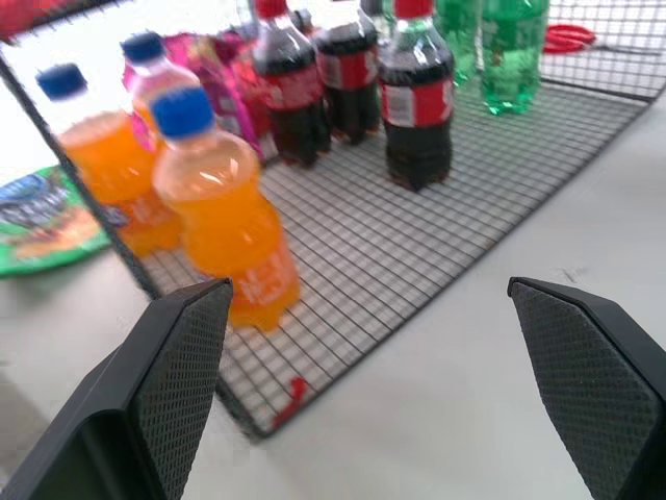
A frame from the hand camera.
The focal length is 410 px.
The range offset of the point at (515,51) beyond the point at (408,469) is 18.8 centimeters.
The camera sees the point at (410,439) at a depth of 21.7 centimeters.
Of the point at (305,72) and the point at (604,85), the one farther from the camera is the point at (604,85).
